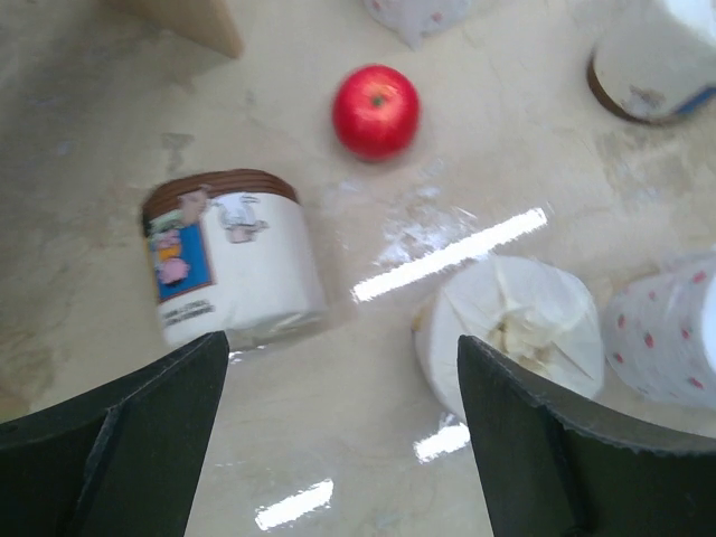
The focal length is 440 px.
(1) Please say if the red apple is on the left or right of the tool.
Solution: right
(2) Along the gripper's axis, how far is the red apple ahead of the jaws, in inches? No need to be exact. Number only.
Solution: 10
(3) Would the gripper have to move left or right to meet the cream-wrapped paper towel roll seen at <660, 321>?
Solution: right
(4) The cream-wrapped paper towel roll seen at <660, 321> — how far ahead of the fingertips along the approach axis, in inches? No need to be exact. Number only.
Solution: 4
